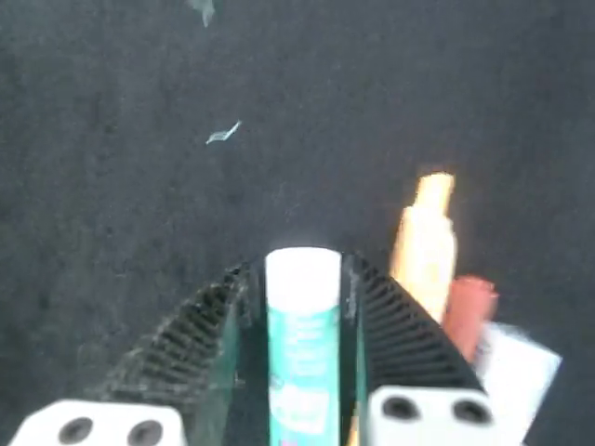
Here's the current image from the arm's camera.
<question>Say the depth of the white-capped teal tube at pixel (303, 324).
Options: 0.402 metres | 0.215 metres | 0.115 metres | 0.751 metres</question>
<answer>0.115 metres</answer>
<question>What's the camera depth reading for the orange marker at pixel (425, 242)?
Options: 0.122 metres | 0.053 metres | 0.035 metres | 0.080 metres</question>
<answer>0.122 metres</answer>
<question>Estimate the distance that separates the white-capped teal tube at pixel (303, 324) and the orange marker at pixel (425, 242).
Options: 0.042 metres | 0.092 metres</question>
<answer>0.042 metres</answer>
